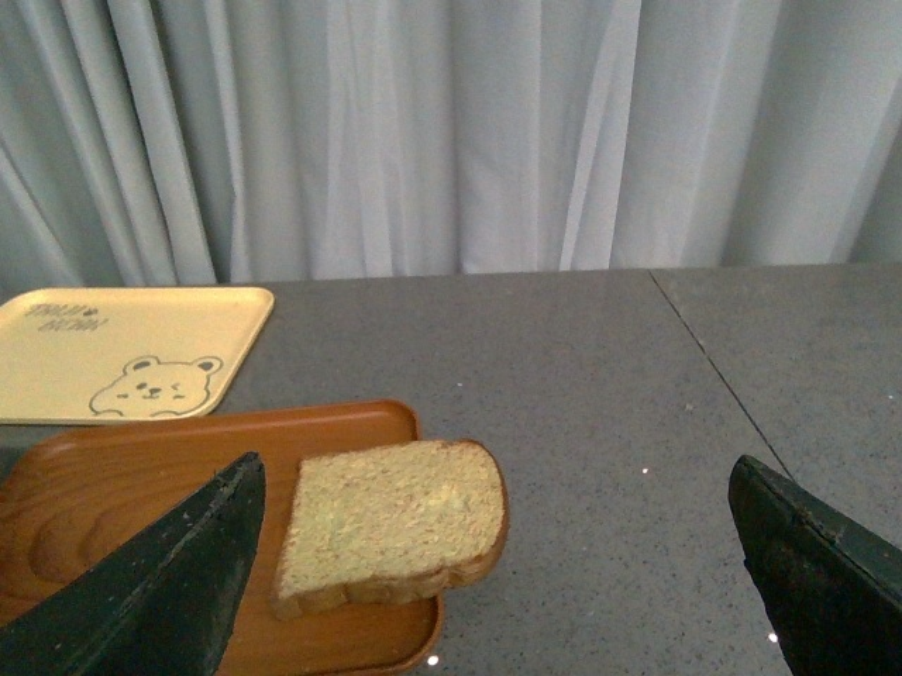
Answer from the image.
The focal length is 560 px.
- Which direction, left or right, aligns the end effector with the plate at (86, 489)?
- left
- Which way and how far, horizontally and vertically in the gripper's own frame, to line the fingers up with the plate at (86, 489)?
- left 27.9 cm, down 23.0 cm
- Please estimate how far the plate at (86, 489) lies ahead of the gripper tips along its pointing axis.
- about 22.6 cm
